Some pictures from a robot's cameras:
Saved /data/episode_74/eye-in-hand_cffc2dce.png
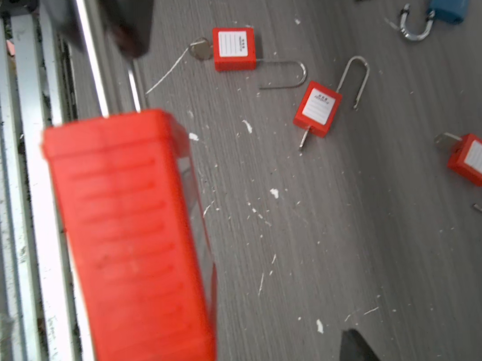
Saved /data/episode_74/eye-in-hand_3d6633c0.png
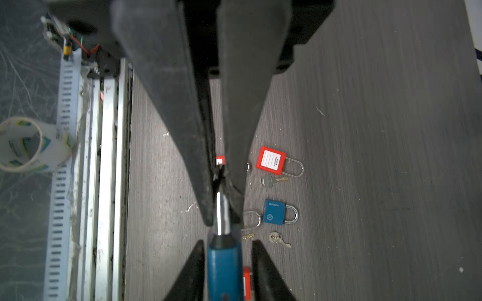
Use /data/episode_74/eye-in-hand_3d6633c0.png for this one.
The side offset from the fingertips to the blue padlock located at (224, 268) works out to 0.2 centimeters to the left.
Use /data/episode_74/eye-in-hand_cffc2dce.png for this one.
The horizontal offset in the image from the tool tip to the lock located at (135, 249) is 2.2 centimeters to the left.
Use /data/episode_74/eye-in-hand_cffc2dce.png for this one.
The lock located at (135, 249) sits 5.1 centimeters from the camera.
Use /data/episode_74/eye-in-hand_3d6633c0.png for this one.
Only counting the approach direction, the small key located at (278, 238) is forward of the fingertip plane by 14.4 centimeters.
